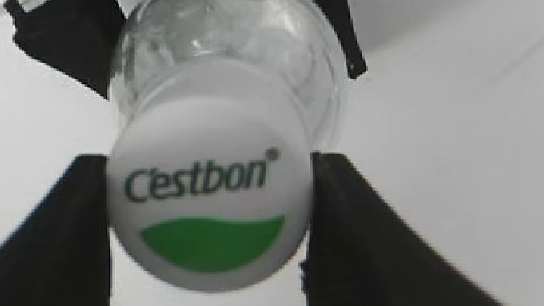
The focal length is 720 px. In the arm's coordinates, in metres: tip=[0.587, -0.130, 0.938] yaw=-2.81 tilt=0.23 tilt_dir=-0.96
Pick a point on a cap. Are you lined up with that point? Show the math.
Cap: pixel (208, 200)
Going straight down, the gripper lands at: (210, 214)
Offset right in the image ≈ 0.000 m
Offset up in the image ≈ 0.009 m
Image right, in the arm's axes = (cos(yaw), sin(yaw)) = (cos(-2.81), sin(-2.81)) = (-0.946, -0.326)
Image up, in the arm's axes = (-sin(yaw), cos(yaw)) = (0.326, -0.946)
Move = offset right × image right + offset up × image up = 0.000 × (-0.946, -0.326) + 0.009 × (0.326, -0.946) = (0.003, -0.009) m
Target = tip + move = (0.587, -0.130) + (0.003, -0.009) = (0.590, -0.139) m
Length of the move = √(0.003² + (-0.009)²) = 0.009 m
Lined up (within 0.02 m)? 0.009 < 0.02, so yes
